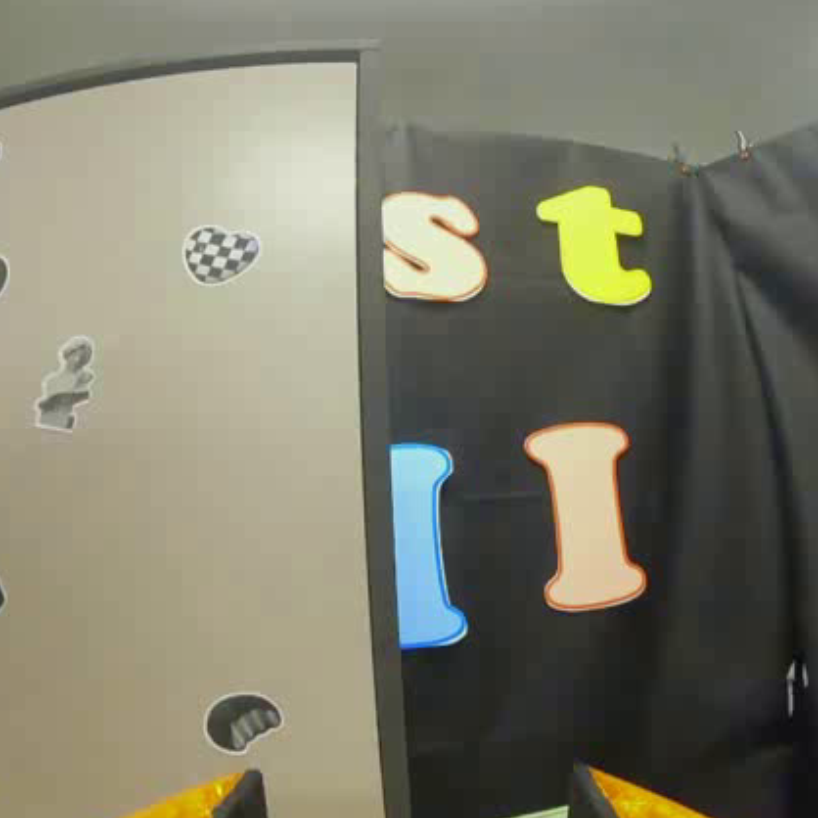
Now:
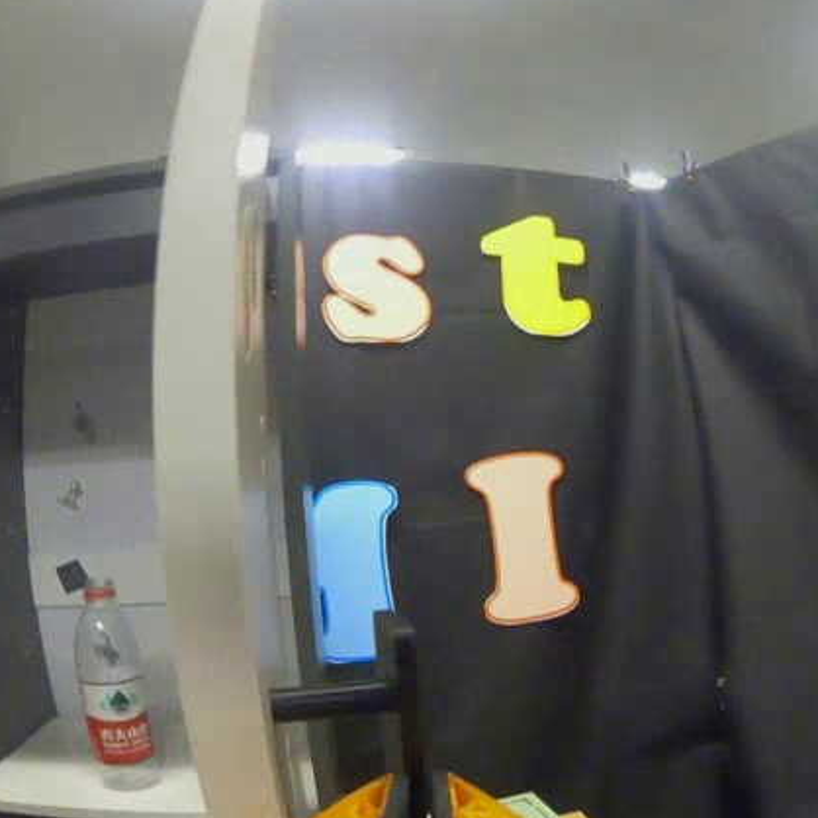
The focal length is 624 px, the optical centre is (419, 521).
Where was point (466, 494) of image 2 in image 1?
[526, 465]
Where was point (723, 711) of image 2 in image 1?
[794, 707]
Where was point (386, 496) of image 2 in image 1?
[441, 462]
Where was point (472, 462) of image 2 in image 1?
[532, 432]
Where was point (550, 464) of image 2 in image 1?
[614, 437]
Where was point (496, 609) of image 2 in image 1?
[557, 593]
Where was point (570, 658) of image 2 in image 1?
[633, 649]
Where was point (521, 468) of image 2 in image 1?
[584, 440]
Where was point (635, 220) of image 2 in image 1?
[690, 196]
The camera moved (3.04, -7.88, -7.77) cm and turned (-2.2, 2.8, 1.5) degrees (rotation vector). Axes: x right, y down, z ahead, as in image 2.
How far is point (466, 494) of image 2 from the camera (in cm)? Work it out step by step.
Match in image 1: (526, 465)
Lens distortion: too large to triangulate
Depth ≈ 91.8 cm
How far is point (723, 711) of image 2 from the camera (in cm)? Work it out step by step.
Match in image 1: (794, 707)
Lens distortion: too large to triangulate
Depth ≈ 84.7 cm
